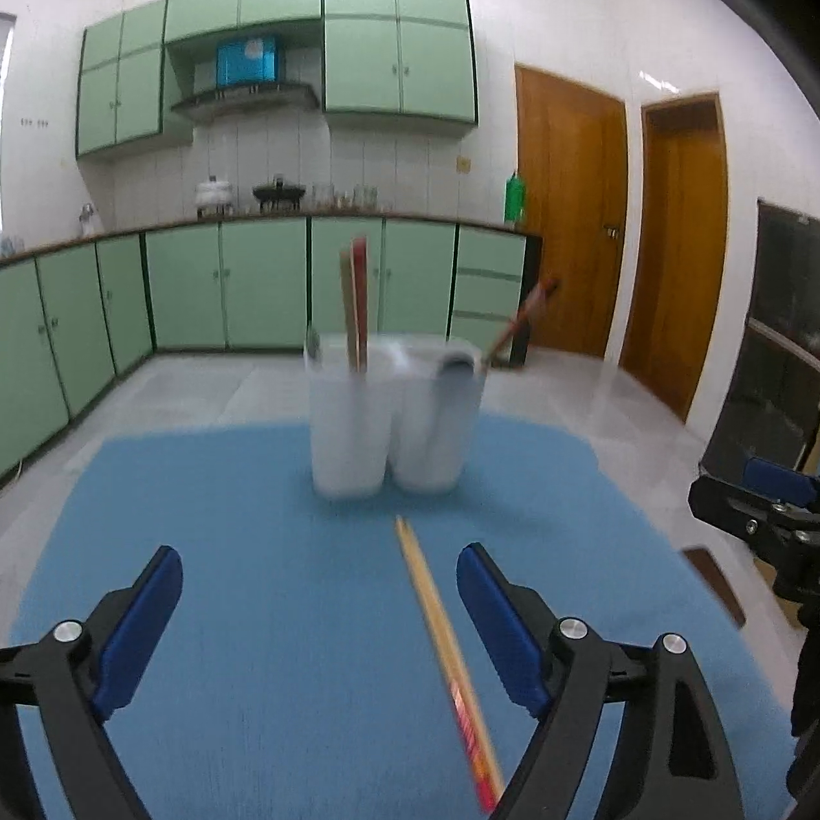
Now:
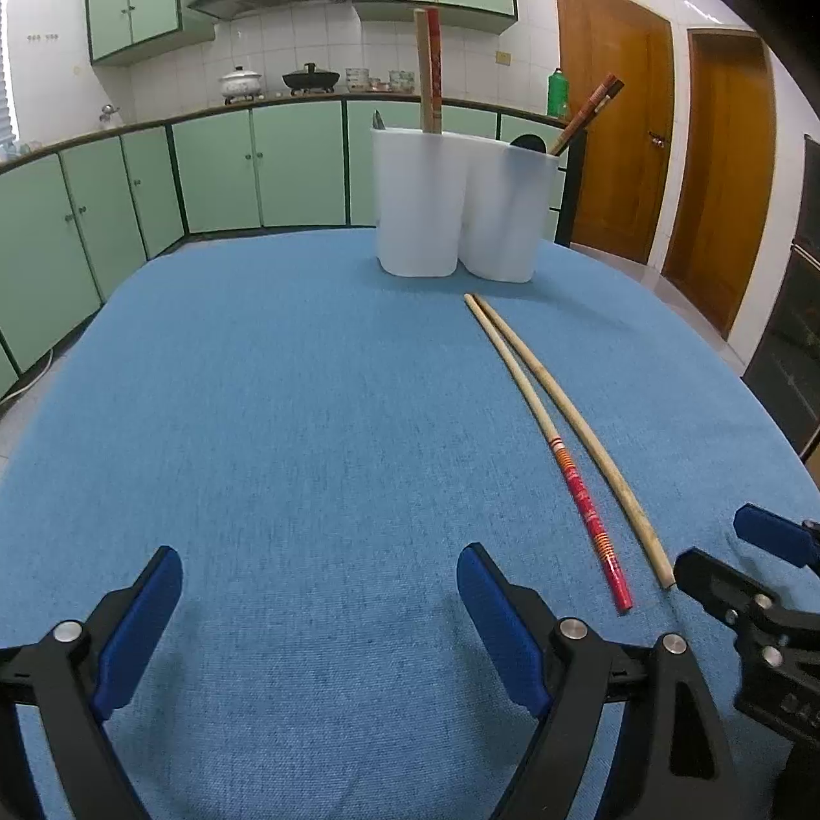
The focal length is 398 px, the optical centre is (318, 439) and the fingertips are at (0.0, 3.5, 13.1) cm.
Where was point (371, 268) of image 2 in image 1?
[305, 487]
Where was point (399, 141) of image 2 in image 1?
[330, 386]
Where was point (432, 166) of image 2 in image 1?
[360, 407]
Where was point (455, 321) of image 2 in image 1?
[379, 555]
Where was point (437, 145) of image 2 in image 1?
[364, 389]
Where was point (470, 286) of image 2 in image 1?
[397, 505]
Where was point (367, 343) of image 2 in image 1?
[295, 584]
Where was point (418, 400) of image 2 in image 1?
[338, 651]
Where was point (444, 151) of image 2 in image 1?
[370, 394]
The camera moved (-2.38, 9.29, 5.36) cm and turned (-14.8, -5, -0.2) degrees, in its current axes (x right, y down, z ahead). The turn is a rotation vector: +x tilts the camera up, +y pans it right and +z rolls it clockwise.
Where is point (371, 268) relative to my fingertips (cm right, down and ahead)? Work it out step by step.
Same point in image 1: (305, 487)
Lens distortion: too large to triangulate
Estimated depth ≈ 31.6 cm
Right of the camera ≈ 4.5 cm
Down from the camera ≈ -14.6 cm
Offset = (right, down, depth) - fingertips = (4.5, -14.6, 31.6) - (0.0, 3.5, 13.1) = (4.5, -18.1, 18.5) cm
Would the fingertips close on that exact spot? no
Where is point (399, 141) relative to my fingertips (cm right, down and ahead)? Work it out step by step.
Same point in image 1: (330, 386)
Lens distortion: too large to triangulate
Estimated depth ≈ 21.7 cm
Right of the camera ≈ 5.7 cm
Down from the camera ≈ -20.9 cm
Offset = (right, down, depth) - fingertips = (5.7, -20.9, 21.7) - (0.0, 3.5, 13.1) = (5.7, -24.4, 8.6) cm
Would the fingertips close on that exact spot? no
